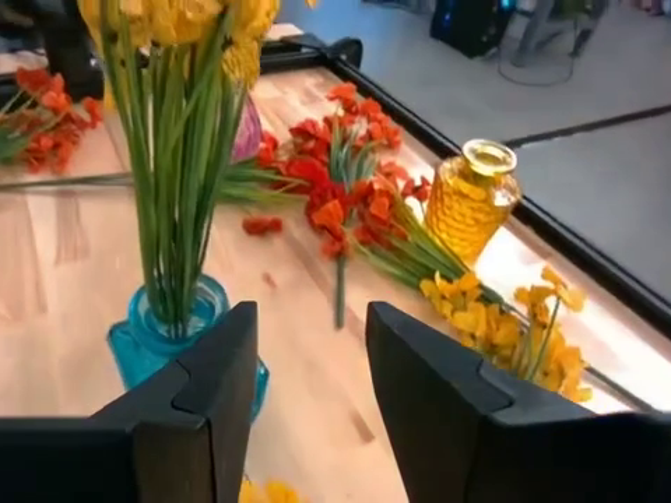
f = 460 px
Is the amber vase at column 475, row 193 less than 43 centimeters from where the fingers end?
yes
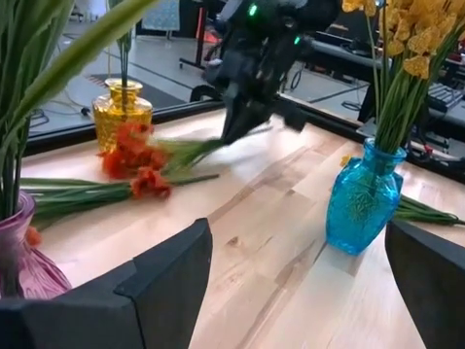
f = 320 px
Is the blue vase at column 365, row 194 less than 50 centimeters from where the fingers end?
yes
